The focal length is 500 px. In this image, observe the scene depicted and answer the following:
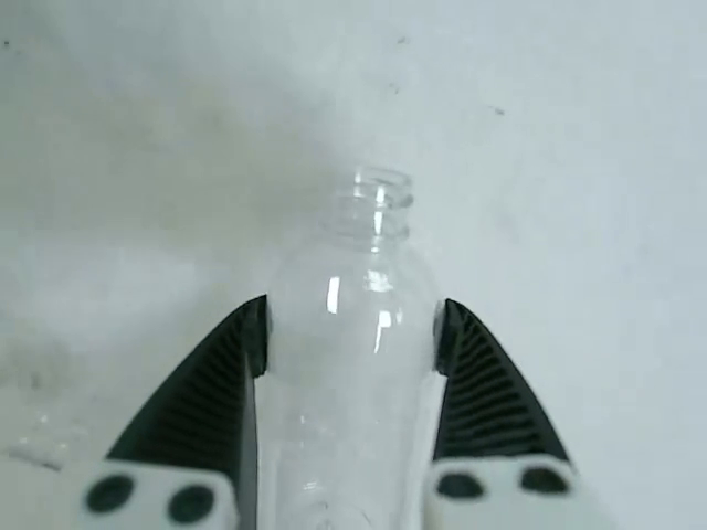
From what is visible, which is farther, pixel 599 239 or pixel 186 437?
pixel 599 239

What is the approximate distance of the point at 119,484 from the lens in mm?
74

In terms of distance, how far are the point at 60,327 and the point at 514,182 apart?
141mm

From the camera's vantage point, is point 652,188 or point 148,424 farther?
point 652,188

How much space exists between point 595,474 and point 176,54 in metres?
0.209

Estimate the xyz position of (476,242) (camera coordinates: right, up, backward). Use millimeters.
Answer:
(35, 7, -158)

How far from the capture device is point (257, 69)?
0.129 m

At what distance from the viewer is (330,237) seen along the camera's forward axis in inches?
5.75

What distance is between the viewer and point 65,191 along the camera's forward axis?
132 millimetres

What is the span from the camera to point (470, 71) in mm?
139

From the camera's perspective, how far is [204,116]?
131 mm

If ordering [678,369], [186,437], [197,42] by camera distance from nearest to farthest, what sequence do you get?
[186,437]
[197,42]
[678,369]

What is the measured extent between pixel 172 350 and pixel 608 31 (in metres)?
0.158

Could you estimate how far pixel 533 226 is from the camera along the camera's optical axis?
0.159 meters

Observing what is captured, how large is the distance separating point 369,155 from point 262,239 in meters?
0.040

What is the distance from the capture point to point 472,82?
0.140m

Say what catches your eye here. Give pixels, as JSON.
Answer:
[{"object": "clear bottle", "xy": [354, 366]}]

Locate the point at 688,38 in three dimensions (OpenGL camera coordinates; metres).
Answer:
(0.095, 0.067, -0.146)
